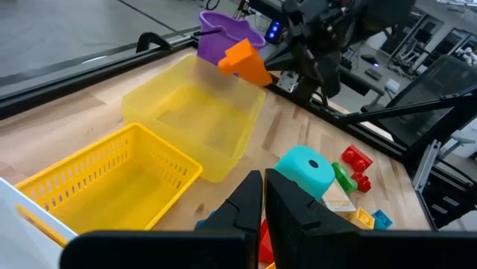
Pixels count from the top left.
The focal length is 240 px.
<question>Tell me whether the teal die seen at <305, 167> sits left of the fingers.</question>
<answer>No.</answer>
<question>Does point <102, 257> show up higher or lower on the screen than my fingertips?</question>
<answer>In the picture, point <102, 257> appears lower than the fingertips.</answer>
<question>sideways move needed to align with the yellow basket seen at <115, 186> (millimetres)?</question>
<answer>The side offset from the fingertips to the yellow basket seen at <115, 186> works out to 170mm to the left.</answer>
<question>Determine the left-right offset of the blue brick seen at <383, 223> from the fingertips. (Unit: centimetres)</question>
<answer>The left/right displacement of the blue brick seen at <383, 223> relative to the tool tip is 24.6cm to the right.</answer>
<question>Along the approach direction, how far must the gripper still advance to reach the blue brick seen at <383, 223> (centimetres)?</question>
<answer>The approach depth from the fingertips to the blue brick seen at <383, 223> is about 25.6cm.</answer>
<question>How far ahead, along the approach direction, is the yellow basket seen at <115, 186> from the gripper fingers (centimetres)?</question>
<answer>The along-axis distance from the fingertips to the yellow basket seen at <115, 186> works out to 16.8cm.</answer>
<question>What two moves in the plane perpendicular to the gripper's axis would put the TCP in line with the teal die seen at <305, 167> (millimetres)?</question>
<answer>In the gripper's own frame, pointing the fingers straight at the teal die seen at <305, 167> calls for a shift of 64mm to the right and 72mm down.</answer>
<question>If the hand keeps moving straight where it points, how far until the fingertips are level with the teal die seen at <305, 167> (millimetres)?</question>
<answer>Depth-wise, along the approach, the teal die seen at <305, 167> lies in front of the fingers by 152mm.</answer>
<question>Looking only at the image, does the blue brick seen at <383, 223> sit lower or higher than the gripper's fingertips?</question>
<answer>The blue brick seen at <383, 223> is lower in the image.</answer>
